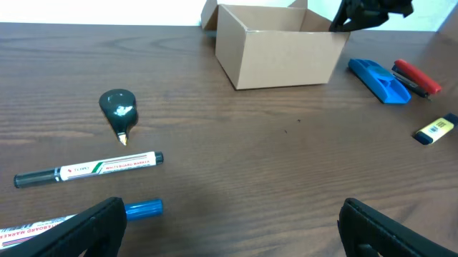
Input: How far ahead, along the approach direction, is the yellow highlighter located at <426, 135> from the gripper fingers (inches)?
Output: The yellow highlighter located at <426, 135> is 9.7 in ahead.
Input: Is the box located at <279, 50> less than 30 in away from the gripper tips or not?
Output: yes
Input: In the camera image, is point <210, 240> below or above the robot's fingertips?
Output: Point <210, 240> appears below the robot's fingertips in the camera image.
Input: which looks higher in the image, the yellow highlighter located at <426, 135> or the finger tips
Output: The yellow highlighter located at <426, 135> is higher in the image.
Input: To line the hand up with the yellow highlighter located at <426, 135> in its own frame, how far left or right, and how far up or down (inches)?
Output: The sideways and vertical offset from the gripper's axis to the yellow highlighter located at <426, 135> is 12.1 in right and 3.8 in down.
